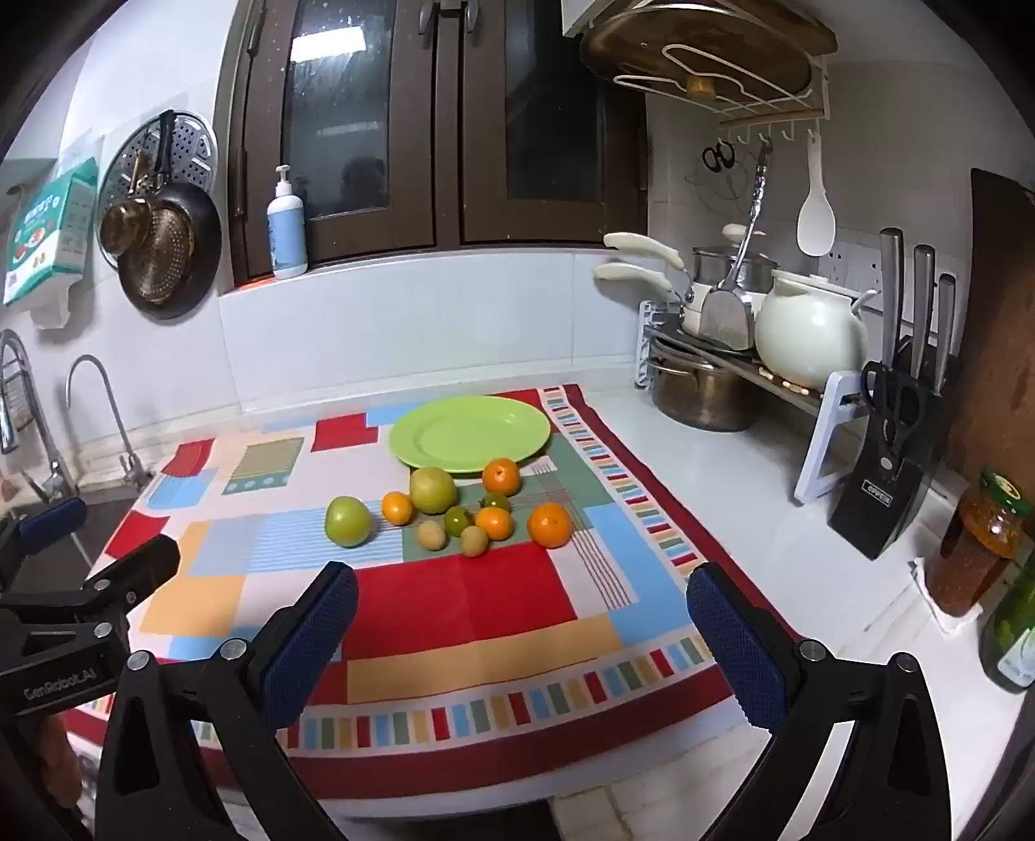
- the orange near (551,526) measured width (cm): 4.3
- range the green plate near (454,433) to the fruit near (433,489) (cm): 18.0
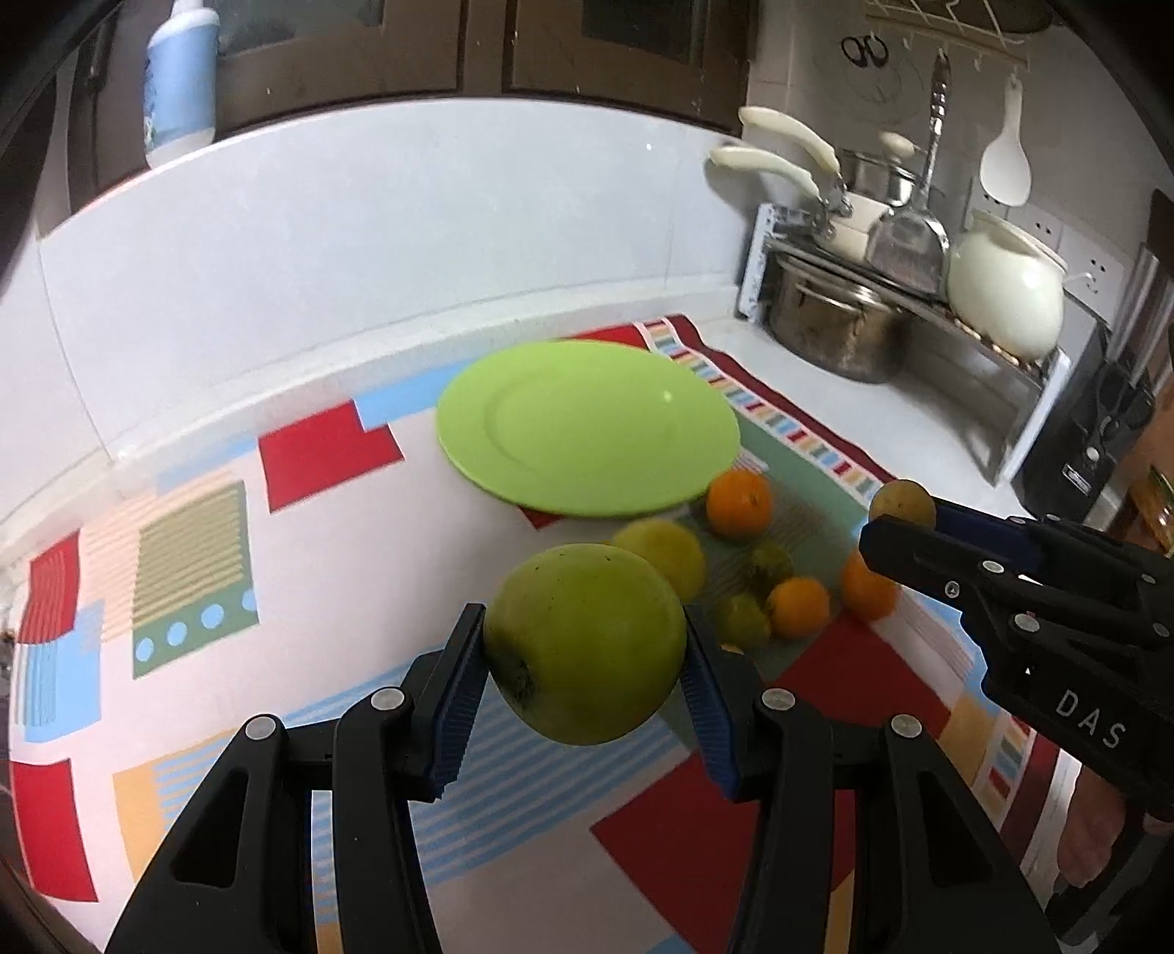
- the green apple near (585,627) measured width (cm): 4.5
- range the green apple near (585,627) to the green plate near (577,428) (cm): 25.3
